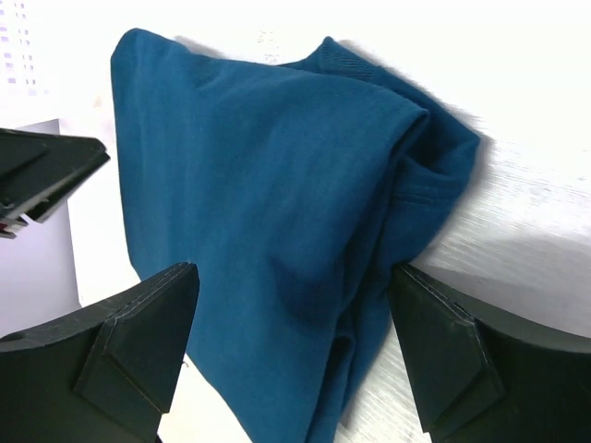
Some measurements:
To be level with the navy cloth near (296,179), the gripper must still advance 0.8 inches.
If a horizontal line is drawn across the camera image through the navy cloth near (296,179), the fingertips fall below it.
